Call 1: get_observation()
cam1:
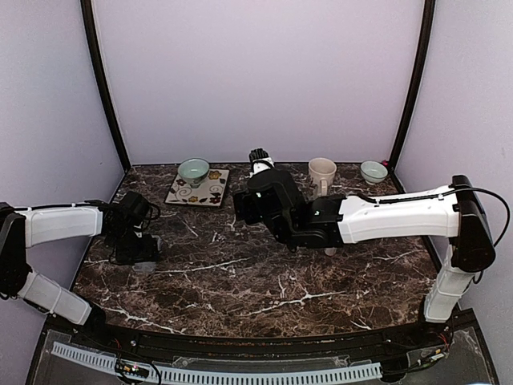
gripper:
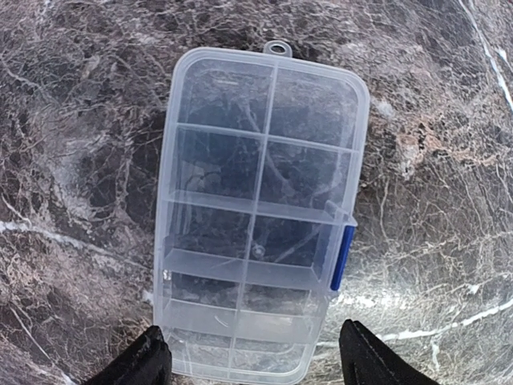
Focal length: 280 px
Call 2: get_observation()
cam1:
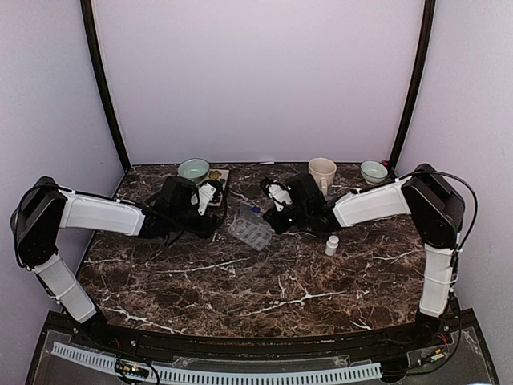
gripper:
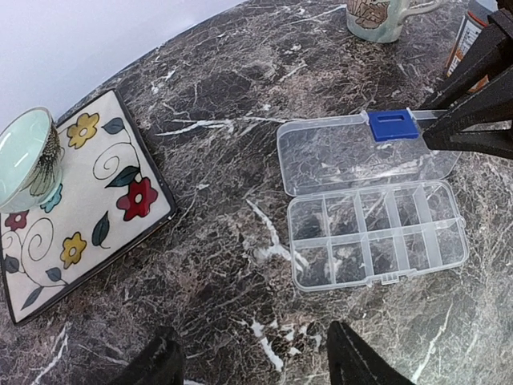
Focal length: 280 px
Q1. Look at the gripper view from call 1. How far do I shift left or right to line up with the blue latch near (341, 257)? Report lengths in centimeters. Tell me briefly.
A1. 2.9 cm right, more or less.

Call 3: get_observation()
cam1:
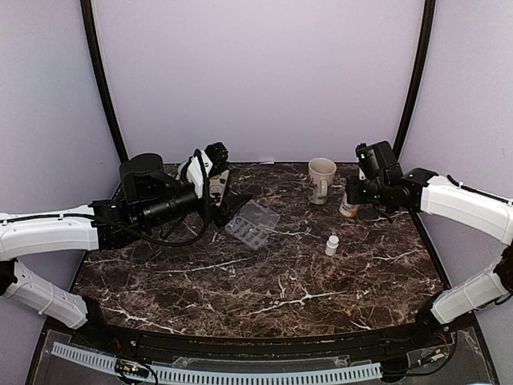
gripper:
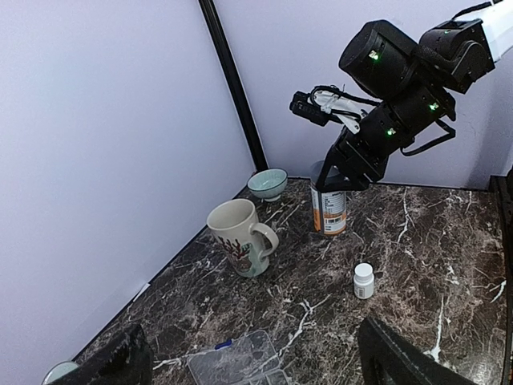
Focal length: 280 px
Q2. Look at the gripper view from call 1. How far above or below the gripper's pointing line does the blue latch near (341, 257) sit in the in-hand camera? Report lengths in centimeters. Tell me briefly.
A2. Move 3.0 cm up.

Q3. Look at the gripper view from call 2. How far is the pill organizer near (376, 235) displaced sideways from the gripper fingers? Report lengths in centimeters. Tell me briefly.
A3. Around 9.0 cm right.

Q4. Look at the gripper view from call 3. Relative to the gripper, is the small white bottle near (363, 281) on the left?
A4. no

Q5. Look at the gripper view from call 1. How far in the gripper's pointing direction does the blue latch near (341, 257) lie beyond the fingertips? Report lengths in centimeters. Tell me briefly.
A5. Approximately 1.1 cm.

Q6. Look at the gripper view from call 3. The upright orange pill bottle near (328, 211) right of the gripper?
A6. yes

